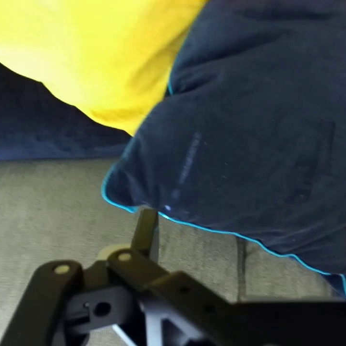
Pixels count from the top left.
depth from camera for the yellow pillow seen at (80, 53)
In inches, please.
18.2

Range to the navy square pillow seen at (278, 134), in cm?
38.3

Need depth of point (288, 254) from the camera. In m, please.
0.431

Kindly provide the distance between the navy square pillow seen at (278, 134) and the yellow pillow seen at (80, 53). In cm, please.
27.3

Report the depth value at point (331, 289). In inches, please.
19.9

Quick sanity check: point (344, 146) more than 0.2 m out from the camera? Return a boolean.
true

